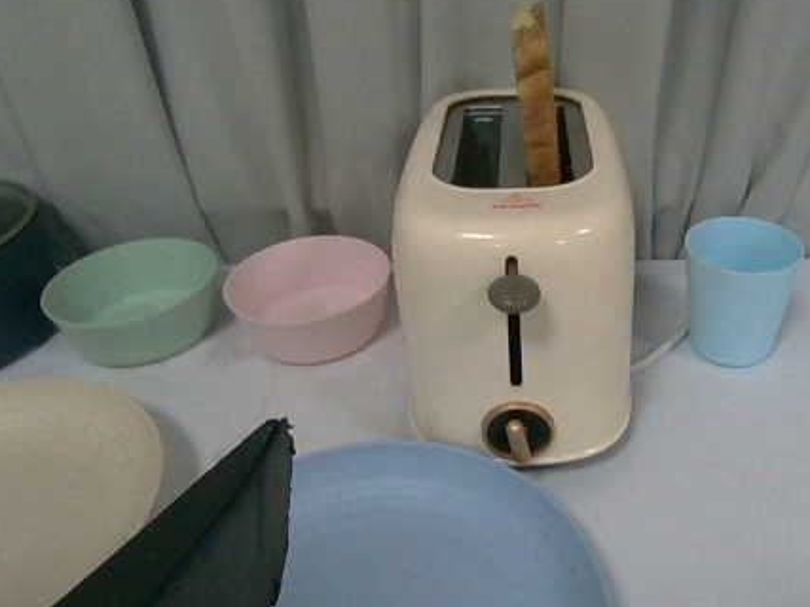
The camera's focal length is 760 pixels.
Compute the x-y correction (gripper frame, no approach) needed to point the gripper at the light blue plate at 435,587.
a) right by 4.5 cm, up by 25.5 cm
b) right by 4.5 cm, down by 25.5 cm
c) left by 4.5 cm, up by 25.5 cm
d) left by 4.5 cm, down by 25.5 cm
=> d) left by 4.5 cm, down by 25.5 cm
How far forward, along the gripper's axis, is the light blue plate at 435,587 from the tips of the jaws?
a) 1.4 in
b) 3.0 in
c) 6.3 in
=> c) 6.3 in
